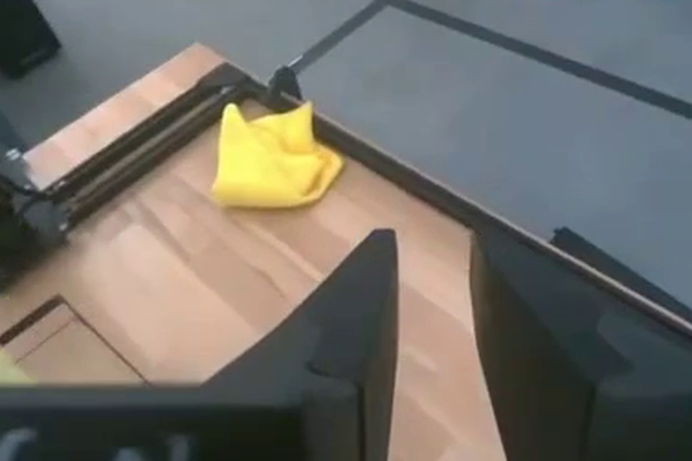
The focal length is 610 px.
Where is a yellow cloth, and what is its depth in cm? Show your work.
Location: (278, 169)
Opposite edges: (219, 155), (338, 155)
Size in the image = 338 − 219 = 119 px
True size ≈ 15.3 cm
Depth = focal length × true size / size in the image = 610 × 15.3 / 119 = 78.4 cm
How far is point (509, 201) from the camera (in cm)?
178.9
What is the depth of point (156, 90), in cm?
94.8
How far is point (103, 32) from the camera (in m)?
2.658
